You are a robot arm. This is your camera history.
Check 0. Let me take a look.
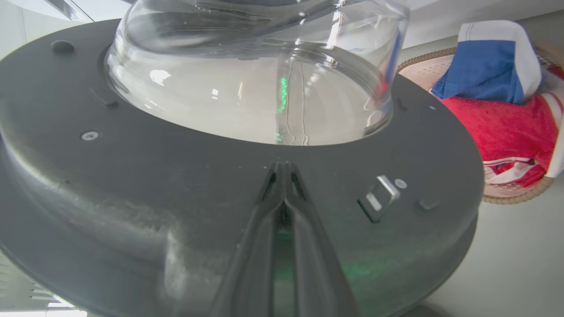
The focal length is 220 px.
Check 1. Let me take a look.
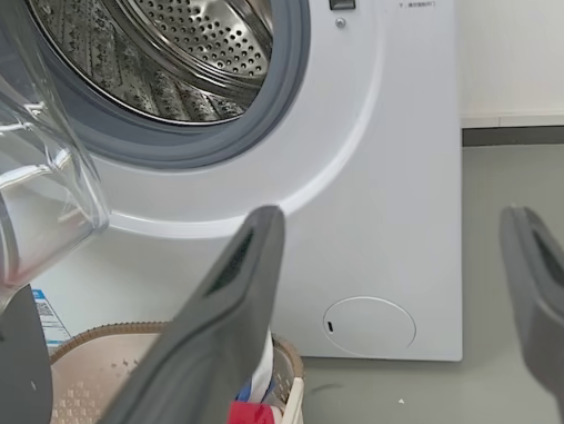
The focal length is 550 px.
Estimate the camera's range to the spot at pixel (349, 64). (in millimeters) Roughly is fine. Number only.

491

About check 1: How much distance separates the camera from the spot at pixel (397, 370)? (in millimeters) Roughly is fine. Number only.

720

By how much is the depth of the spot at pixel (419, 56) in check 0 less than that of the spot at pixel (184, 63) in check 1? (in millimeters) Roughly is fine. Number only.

536

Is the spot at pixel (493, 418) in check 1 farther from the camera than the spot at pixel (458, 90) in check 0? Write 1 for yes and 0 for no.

1

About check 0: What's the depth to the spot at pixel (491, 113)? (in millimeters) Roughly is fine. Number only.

321

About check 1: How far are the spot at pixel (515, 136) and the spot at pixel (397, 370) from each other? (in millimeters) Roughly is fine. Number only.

615

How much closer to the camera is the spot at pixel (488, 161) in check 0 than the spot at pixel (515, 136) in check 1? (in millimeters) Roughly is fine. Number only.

740

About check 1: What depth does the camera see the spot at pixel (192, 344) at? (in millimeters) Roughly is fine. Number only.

86

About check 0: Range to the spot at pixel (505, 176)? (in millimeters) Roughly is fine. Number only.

323

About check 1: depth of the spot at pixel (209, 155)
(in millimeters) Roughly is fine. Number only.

594

